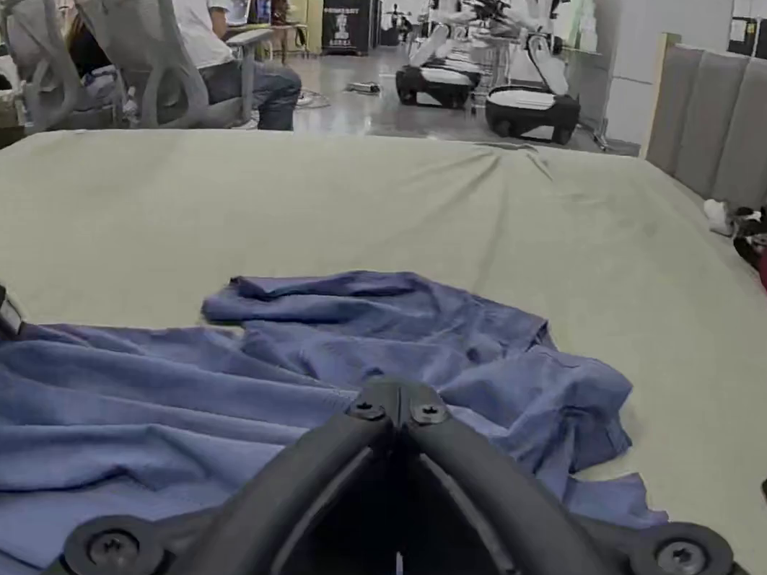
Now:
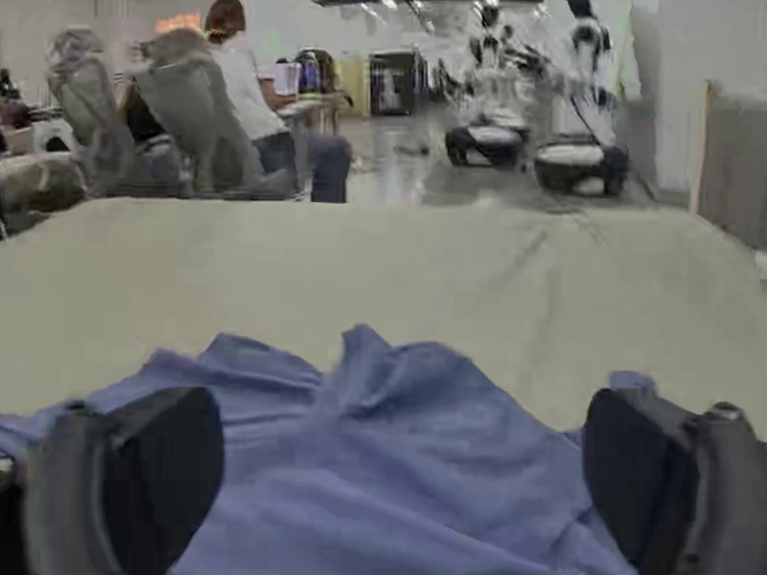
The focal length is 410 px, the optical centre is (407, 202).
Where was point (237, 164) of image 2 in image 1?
[183, 94]
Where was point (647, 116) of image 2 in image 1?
[601, 68]
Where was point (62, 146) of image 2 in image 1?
[5, 84]
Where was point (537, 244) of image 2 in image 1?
[487, 172]
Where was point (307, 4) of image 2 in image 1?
out of view
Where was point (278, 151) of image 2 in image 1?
[225, 81]
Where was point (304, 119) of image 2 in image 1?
[253, 49]
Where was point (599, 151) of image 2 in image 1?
[550, 98]
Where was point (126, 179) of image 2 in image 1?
[68, 113]
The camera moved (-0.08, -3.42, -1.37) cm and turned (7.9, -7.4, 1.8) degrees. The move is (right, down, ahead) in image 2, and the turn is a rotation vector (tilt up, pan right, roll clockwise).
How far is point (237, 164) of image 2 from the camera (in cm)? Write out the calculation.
In image 1: (183, 94)
Lens distortion: too large to triangulate
Depth ≈ 143.0 cm
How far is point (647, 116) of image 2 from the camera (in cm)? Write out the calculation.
In image 1: (601, 68)
Lens distortion: too large to triangulate
Depth ≈ 288.8 cm
